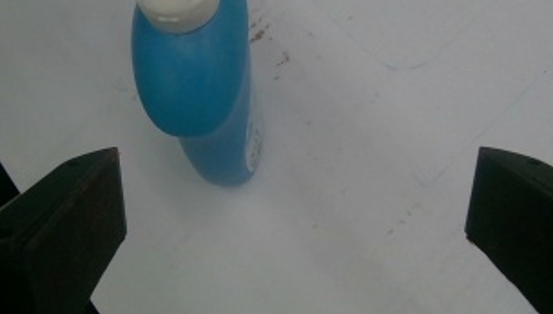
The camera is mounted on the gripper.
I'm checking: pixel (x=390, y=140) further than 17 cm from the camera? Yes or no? yes
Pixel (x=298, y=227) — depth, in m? I'd say 0.35 m.
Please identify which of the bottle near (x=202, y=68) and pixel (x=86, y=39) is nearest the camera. The bottle near (x=202, y=68), I think.
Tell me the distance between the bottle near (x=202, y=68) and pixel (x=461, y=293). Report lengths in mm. The distance is about 275 mm.
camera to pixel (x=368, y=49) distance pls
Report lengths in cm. Approximately 37 cm.
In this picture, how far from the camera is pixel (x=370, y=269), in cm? Its depth is about 34 cm.
